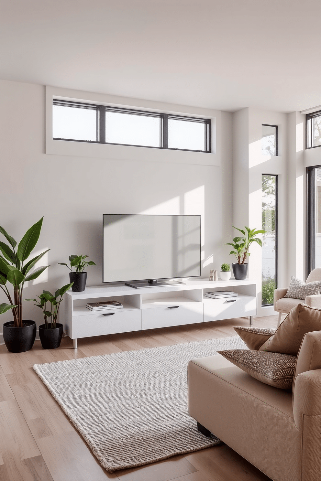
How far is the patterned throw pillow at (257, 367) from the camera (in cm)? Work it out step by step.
Opposite edges: (217, 352), (295, 364)
Physical span ≈ 36.5 cm
Span in pixels = sqrt((295 - 217)^2 + (364 - 352)^2) = 79 px
Focal length ≈ 410 px
Depth = focal length * physical span / span in pixels = 410 * 36.5 / 79 = 189.4 cm
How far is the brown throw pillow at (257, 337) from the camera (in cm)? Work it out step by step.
Opposite edges: (233, 327), (275, 331)
Physical span ≈ 23.0 cm
Span in pixels = sqrt((275 - 233)^2 + (331 - 327)^2) = 42 px
Depth = focal length * physical span / span in pixels = 410 * 23.0 / 42 = 224.5 cm
